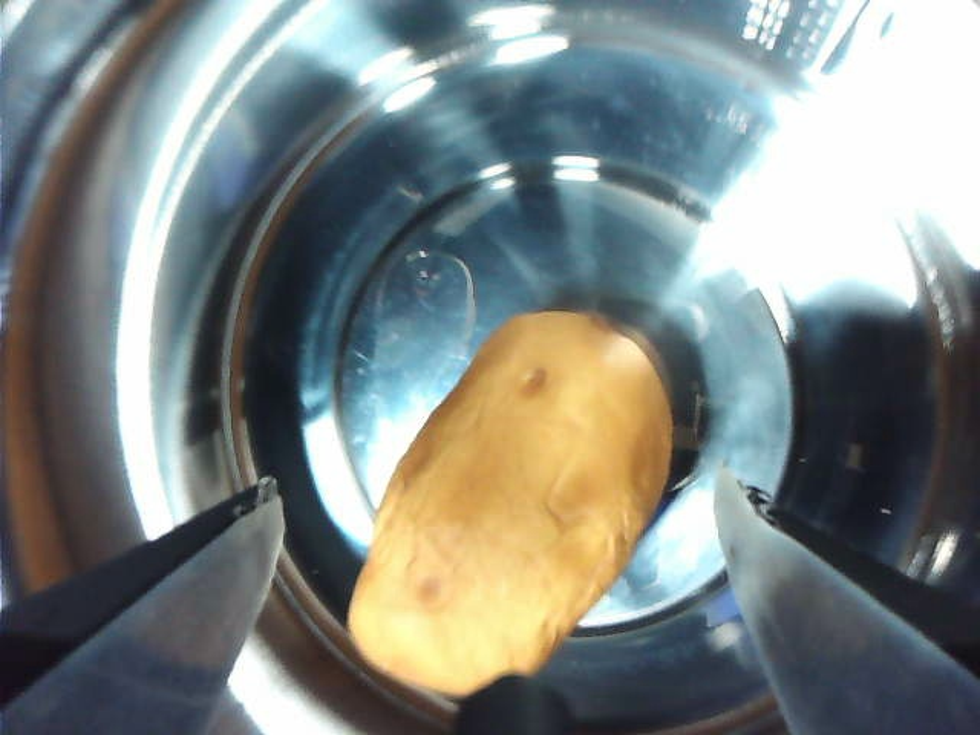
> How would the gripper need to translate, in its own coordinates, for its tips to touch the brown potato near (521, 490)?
right by 0.4 cm, up by 0.2 cm and forward by 0.0 cm
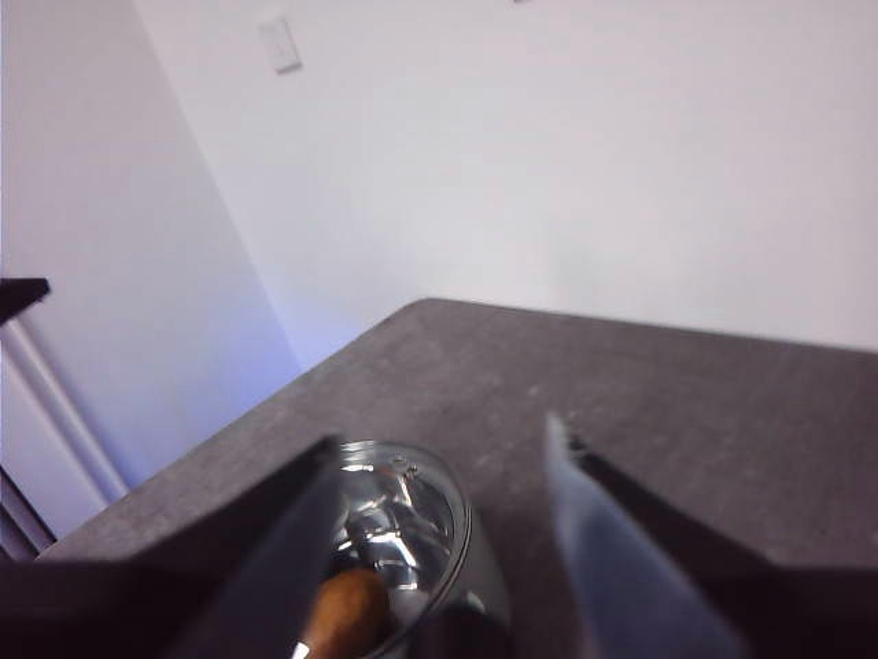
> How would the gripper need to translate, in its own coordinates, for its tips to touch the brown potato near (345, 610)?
left by 7.8 cm, down by 29.5 cm and forward by 24.3 cm
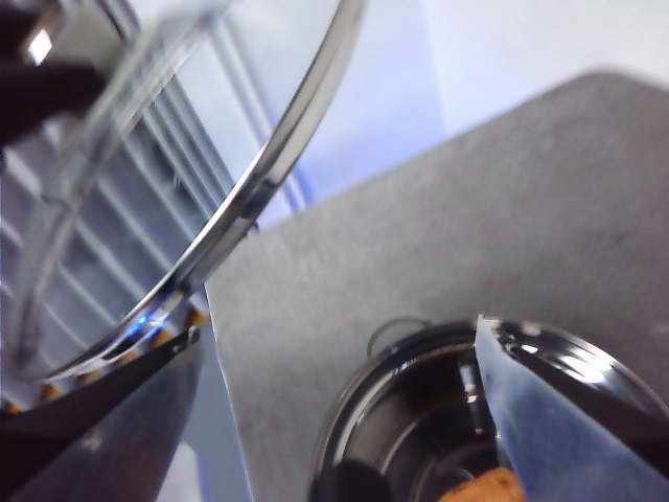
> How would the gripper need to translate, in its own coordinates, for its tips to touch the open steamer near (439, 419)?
right by 8.6 cm, down by 22.0 cm and forward by 22.1 cm
